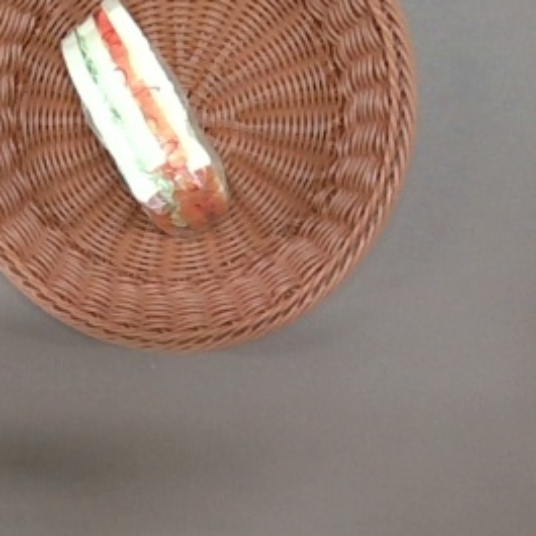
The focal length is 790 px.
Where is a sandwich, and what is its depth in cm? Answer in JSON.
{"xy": [140, 116], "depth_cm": 44.2}
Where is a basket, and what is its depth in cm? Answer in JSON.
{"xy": [312, 195], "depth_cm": 54.1}
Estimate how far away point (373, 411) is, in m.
0.599
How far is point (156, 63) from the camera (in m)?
0.453
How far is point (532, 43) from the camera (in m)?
0.518
